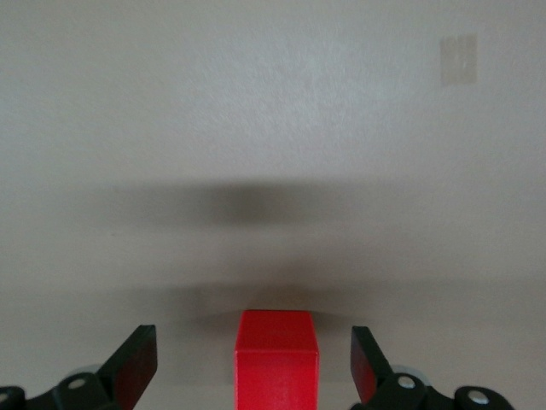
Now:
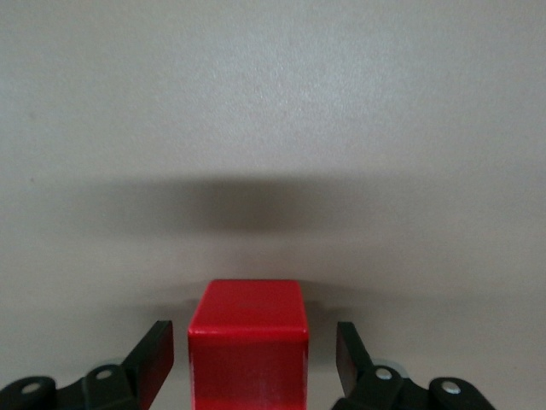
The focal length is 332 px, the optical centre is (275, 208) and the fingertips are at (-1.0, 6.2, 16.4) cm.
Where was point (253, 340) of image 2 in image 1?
[279, 360]
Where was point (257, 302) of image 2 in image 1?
[279, 330]
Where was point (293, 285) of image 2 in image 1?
[307, 315]
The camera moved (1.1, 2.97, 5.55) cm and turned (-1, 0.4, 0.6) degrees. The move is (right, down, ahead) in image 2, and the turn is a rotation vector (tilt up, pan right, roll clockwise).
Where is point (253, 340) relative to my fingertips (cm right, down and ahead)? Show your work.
In image 1: (279, 360)
Lens distortion: small
With the camera's turn undone = (279, 360) rotated by (1, -0.4, -0.6) degrees = (278, 353)
Parallax in x = 278 − 253 = 25 px
Pixels from centre = 278 − 275 = 3 px
Depth = (focal length × move right − pixels from centre × move ahead) / parallax = (332 × 1.1 − 3 × 5.55) / 25 = (365.2 − 16.65) / 25 = 348.55 / 25 = 13.9 cm
Right of the camera = (x − centre x) × depth / focal length = (253 − 275) × 13.9 / 332 = -0.9 cm
Down from the camera = (y − centre y) × depth / focal length = (340 − 208) × 13.9 / 332 = 5.5 cm
From the fingertips = (right, down, depth) − fingertips = (-0.9, 5.5, 13.9) − (-1.0, 6.2, 16.4) = (0.1, -0.7, -2.5) cm
Between the fingers? yes
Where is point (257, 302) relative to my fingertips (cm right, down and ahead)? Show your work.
In image 1: (279, 330)
Lens distortion: small
With the camera's turn undone = (279, 330) rotated by (1, -0.4, -0.6) degrees = (278, 323)
Parallax in x = 278 − 257 = 21 px
Pixels from centre = 278 − 275 = 3 px
Depth = (focal length × move right − pixels from centre × move ahead) / parallax = (332 × 1.1 − 3 × 5.55) / 21 = (365.2 − 16.65) / 21 = 348.55 / 21 = 16.6 cm
Right of the camera = (x − centre x) × depth / focal length = (257 − 275) × 16.6 / 332 = -0.9 cm
Down from the camera = (y − centre y) × depth / focal length = (302 − 208) × 16.6 / 332 = 4.7 cm
From the fingertips = (right, down, depth) − fingertips = (-0.9, 4.7, 16.6) − (-1.0, 6.2, 16.4) = (0.1, -1.5, 0.2) cm
Between the fingers? maybe
